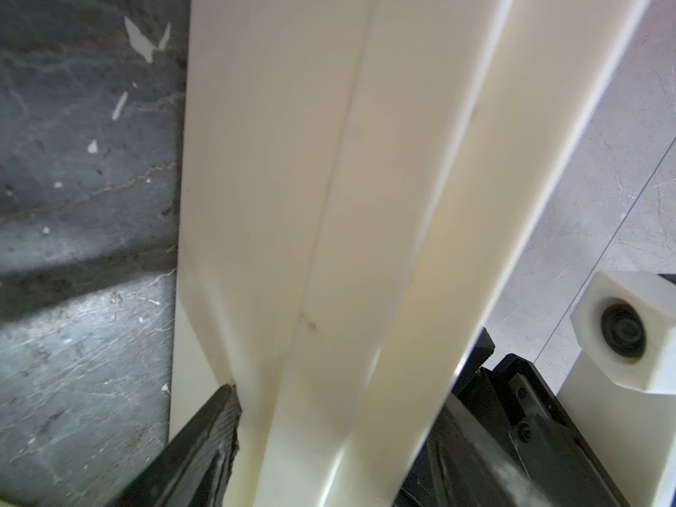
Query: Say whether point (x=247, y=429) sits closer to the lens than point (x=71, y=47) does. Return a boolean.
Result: False
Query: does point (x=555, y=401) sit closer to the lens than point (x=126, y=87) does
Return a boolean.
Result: False
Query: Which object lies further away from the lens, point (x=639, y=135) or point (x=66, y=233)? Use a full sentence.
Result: Ranking point (x=639, y=135) and point (x=66, y=233) by depth, the farther comes out as point (x=639, y=135).
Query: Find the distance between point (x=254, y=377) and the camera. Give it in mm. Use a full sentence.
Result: From where the picture was taken, point (x=254, y=377) is about 84 mm away.
